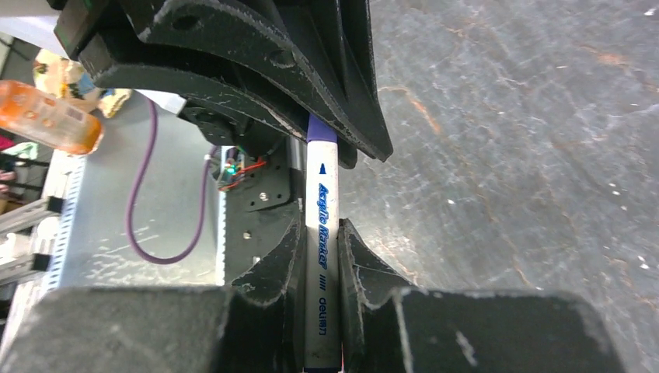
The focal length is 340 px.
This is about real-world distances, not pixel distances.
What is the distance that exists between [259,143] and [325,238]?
0.31 m

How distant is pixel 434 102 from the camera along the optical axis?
381 millimetres

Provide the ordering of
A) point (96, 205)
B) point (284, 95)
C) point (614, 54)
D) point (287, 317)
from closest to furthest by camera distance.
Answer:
point (287, 317)
point (284, 95)
point (614, 54)
point (96, 205)

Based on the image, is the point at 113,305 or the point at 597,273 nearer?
the point at 113,305

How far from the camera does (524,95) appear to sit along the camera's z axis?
1.115 ft

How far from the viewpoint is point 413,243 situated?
33.8cm

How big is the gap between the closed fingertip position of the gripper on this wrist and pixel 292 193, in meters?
0.27

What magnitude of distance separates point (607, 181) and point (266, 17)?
0.32 metres

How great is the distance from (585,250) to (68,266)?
0.71 metres

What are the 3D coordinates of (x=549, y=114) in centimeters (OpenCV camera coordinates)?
(21.5, -7.1, 32.4)

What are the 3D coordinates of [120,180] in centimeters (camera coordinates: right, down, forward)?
(-35.9, -1.2, 57.6)

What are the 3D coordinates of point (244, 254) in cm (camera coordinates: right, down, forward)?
(-10.3, 8.3, 41.6)

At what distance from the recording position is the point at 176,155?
1.758 feet

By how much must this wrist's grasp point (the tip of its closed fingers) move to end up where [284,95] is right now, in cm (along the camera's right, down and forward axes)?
(-1.6, -5.5, -1.2)

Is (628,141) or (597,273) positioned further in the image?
(628,141)

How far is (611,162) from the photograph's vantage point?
0.29 m

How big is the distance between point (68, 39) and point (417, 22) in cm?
41.2

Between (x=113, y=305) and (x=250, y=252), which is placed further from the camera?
(x=250, y=252)

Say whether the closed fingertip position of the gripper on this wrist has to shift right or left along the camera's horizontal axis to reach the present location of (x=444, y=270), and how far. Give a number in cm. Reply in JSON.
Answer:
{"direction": "right", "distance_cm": 11.3}

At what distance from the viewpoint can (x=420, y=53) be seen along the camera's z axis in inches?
16.14

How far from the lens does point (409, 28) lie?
430 millimetres

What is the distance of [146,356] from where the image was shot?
0.100ft

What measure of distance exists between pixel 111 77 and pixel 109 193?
57.1 cm

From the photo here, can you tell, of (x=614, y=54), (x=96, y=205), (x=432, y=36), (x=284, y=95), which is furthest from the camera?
(x=96, y=205)

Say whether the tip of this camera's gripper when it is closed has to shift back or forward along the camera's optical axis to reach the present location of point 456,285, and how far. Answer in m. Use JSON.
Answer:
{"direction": "forward", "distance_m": 0.160}

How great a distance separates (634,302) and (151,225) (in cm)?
56.2

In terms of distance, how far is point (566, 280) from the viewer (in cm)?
27.6
